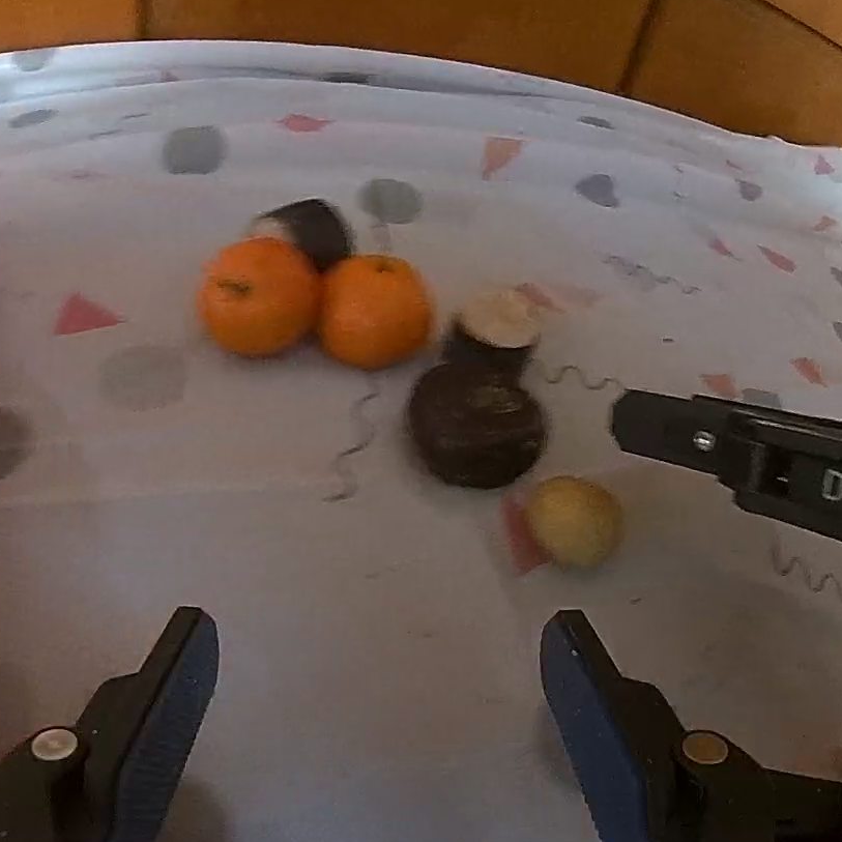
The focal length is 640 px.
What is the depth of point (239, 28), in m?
0.364
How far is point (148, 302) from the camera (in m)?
0.217
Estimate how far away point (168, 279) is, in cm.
22.7
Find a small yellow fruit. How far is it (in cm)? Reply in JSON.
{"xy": [575, 520], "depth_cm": 17.0}
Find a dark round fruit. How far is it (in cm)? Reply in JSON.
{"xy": [476, 426], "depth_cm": 18.0}
